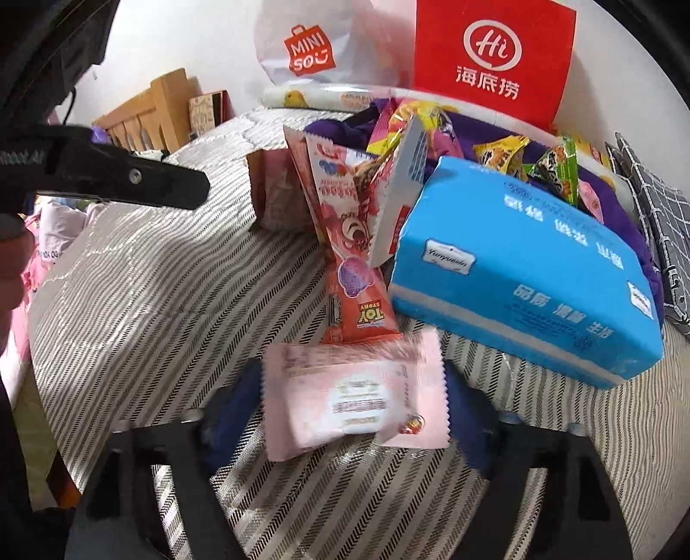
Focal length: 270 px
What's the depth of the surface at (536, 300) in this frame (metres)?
0.084 m
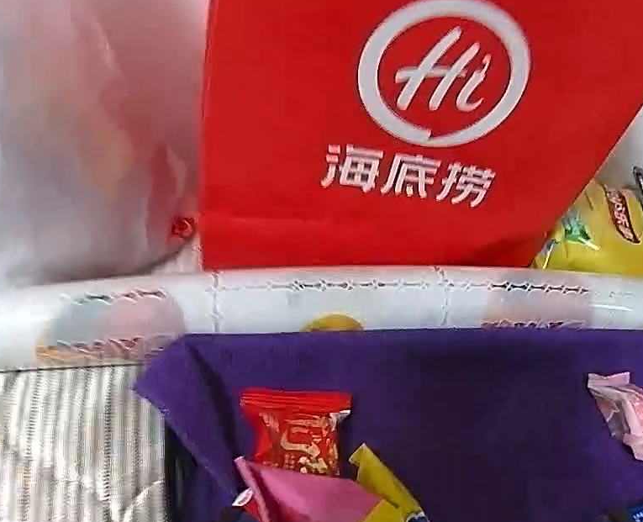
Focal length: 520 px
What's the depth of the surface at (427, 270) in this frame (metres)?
0.287 m
